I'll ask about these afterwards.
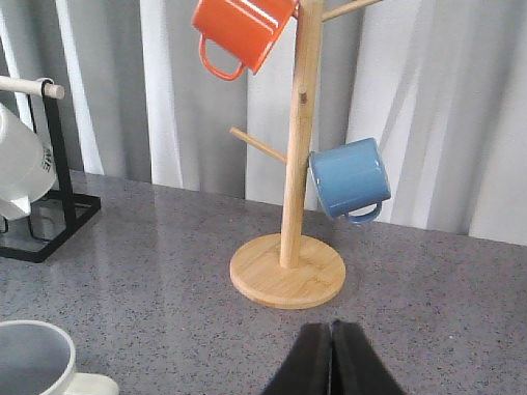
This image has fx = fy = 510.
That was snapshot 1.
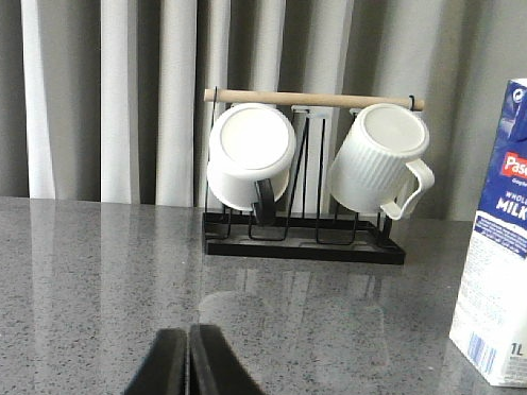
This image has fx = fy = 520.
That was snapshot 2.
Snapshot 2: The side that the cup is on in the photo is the right.
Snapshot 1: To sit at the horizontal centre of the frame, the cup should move left.
